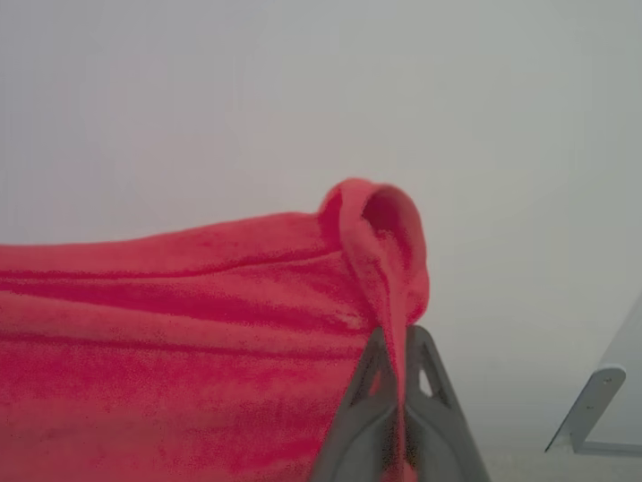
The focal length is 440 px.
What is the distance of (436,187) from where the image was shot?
0.303m

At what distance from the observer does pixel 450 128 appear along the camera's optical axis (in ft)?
0.916

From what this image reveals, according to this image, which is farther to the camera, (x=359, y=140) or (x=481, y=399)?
(x=481, y=399)

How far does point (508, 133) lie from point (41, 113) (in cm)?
28.9

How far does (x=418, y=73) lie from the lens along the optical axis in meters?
0.262

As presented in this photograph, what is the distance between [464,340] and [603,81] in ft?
0.761

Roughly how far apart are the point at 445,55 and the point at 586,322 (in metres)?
0.268

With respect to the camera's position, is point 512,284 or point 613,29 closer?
point 613,29

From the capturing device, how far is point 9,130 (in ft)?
0.999

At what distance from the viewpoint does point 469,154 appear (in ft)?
0.943

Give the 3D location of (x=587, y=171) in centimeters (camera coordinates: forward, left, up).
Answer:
(28.7, -18.6, 4.9)

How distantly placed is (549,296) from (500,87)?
0.184 metres

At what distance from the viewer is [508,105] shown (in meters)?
0.268

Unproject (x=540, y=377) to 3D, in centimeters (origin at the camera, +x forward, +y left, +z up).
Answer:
(40.1, -21.3, -13.4)

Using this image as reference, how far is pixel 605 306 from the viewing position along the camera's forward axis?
35.5 cm

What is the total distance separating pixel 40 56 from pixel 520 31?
0.891ft

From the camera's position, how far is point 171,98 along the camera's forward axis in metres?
0.284

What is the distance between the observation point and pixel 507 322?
14.40 inches

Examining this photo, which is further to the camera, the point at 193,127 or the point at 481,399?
the point at 481,399

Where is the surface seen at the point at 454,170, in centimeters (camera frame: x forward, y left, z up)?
(29.5, -9.1, 4.8)
